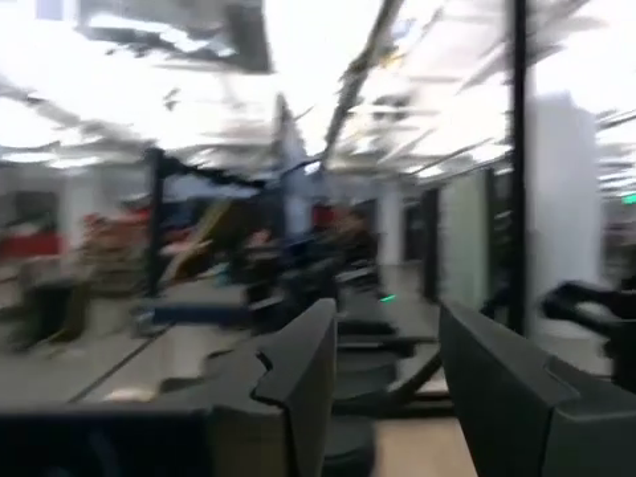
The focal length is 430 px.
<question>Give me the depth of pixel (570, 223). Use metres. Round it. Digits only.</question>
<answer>3.14</answer>
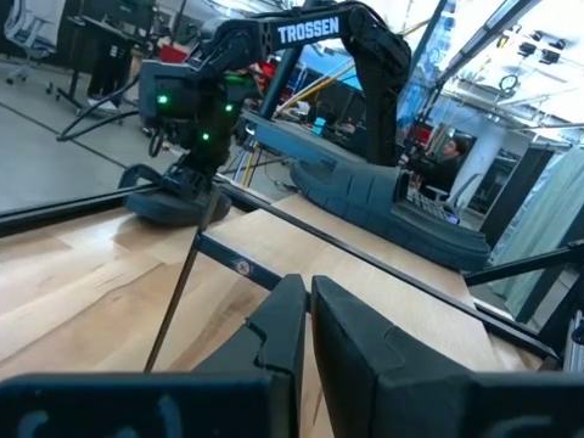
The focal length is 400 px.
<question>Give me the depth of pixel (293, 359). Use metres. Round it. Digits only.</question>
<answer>0.06</answer>
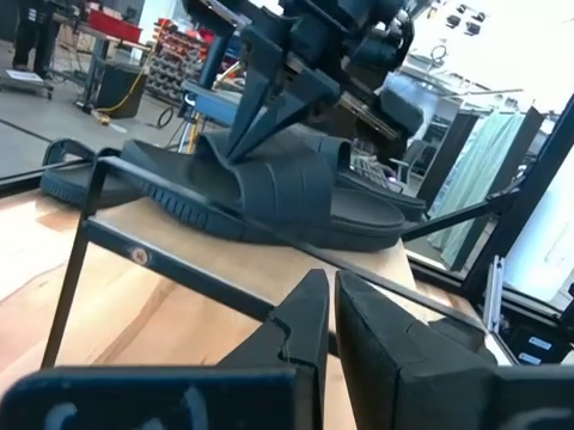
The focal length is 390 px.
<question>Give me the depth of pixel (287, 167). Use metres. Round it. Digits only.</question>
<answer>0.26</answer>
